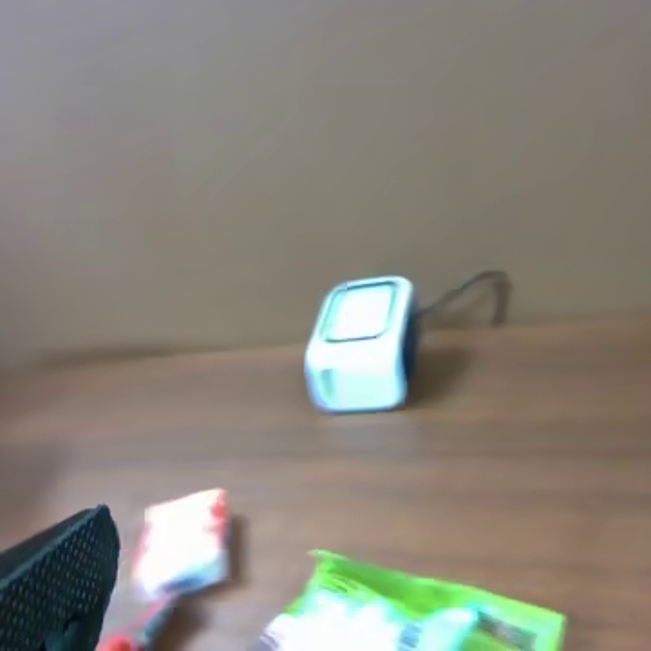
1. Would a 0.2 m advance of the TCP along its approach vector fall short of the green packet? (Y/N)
N
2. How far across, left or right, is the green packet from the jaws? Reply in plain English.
The side-to-side move that centers the gripper on the green packet is 0.017 m left.
